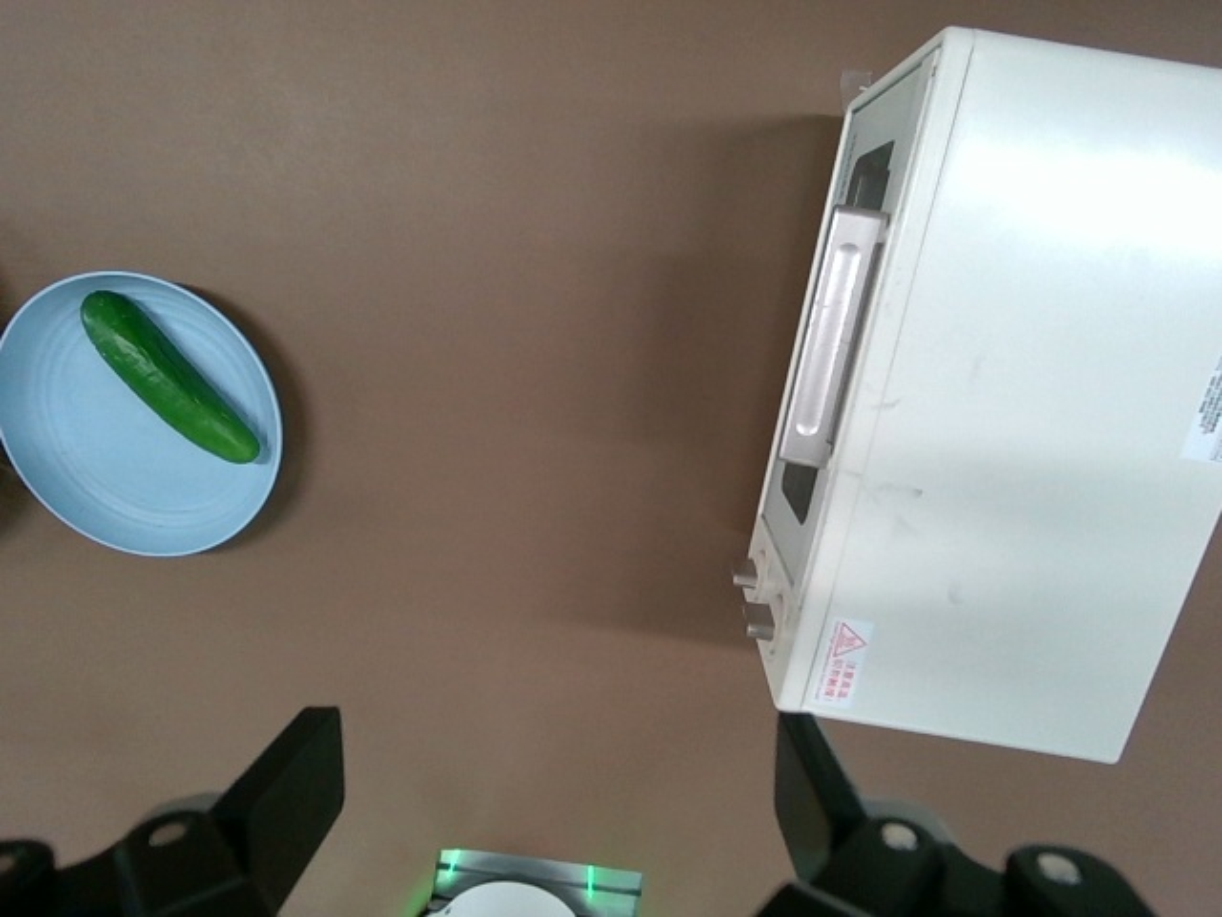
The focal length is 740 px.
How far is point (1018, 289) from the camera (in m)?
0.353
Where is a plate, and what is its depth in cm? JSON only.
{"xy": [104, 463], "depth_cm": 59.5}
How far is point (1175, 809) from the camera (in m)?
0.677
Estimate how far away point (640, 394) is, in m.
0.582
